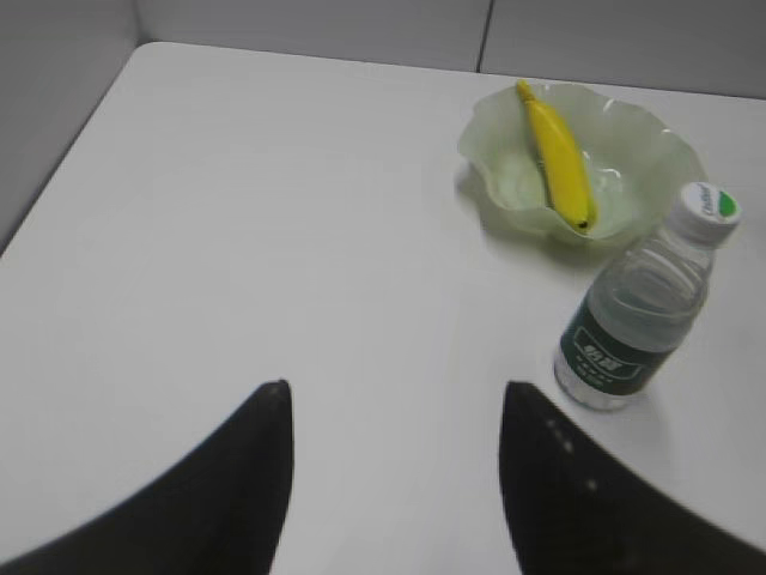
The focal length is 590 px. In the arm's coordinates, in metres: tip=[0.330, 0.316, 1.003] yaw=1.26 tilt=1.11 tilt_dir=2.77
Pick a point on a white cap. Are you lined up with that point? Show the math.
White cap: pixel (706, 215)
Going straight down, the gripper lands: below the picture
Gap right in the picture ~ 0.163 m
Gap up in the picture ~ 0.160 m
Picture right, in the arm's axes = (cos(yaw), sin(yaw)) = (cos(1.26), sin(1.26)) = (0.306, 0.952)
Picture up, in the arm's axes = (-sin(yaw), cos(yaw)) = (-0.952, 0.306)
Move = gap right * picture right + gap up * picture up = 0.163 * (0.306, 0.952) + 0.160 * (-0.952, 0.306) = (-0.102, 0.204) m
Goal = tip + move = (0.330, 0.316) + (-0.102, 0.204) = (0.228, 0.520) m
Distance to move = sqrt((-0.102)**2 + 0.204**2) = 0.228 m
Lined up (within 0.02 m)? 0.228 >= 0.02, so no
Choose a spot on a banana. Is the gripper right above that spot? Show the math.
Banana: pixel (570, 197)
Going straight down, the gripper lands: below the picture
Gap right in the picture ~ 0.170 m
Gap up in the picture ~ 0.312 m
Picture right, in the arm's axes = (cos(yaw), sin(yaw)) = (cos(1.26), sin(1.26)) = (0.306, 0.952)
Picture up, in the arm's axes = (-sin(yaw), cos(yaw)) = (-0.952, 0.306)
Move = gap right * picture right + gap up * picture up = 0.170 * (0.306, 0.952) + 0.312 * (-0.952, 0.306) = (-0.245, 0.257) m
Goal = tip + move = (0.330, 0.316) + (-0.245, 0.257) = (0.085, 0.573) m
Distance to move = sqrt((-0.245)**2 + 0.257**2) = 0.355 m
Lined up (within 0.02 m)? 0.355 >= 0.02, so no
